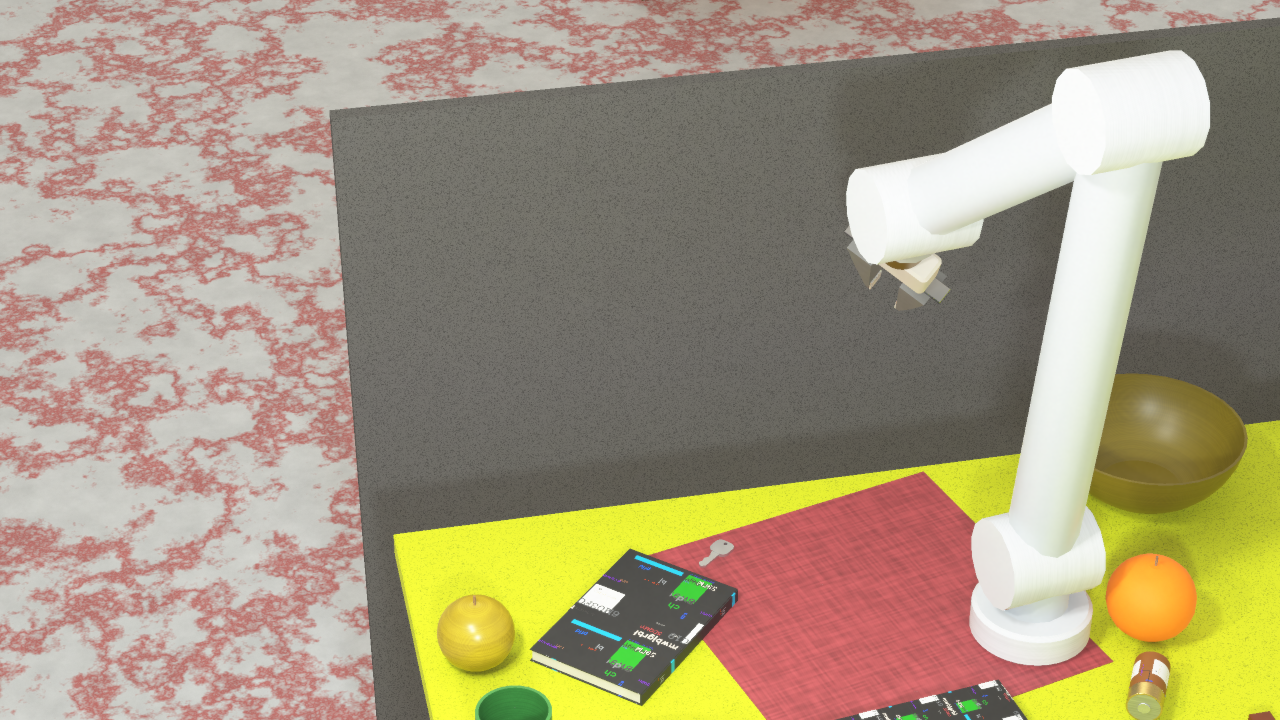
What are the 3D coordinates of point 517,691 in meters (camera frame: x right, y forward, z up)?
(-0.105, 2.103, -0.285)

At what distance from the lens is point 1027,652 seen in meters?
2.253

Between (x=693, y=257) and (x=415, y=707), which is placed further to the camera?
(x=415, y=707)

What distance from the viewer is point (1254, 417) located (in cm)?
295.7

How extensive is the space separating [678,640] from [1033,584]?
1.087 feet

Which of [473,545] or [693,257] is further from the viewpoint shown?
[693,257]

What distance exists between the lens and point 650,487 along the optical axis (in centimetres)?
281.9

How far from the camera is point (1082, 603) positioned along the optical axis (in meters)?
2.287

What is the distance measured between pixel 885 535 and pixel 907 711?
0.281 meters

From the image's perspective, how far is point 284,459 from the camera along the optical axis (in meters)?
4.084

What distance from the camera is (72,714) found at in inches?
139.96

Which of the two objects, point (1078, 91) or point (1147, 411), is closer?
point (1078, 91)

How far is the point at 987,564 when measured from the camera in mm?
2257

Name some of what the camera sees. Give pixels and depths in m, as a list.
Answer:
- bowl [1164, 445]: 2.537 m
- book [634, 626]: 2.291 m

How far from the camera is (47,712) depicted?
11.675 ft

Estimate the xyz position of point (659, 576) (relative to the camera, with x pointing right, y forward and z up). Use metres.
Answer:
(0.019, 2.353, -0.209)

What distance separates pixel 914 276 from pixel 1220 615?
1.436ft

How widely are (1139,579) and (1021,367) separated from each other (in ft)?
2.006
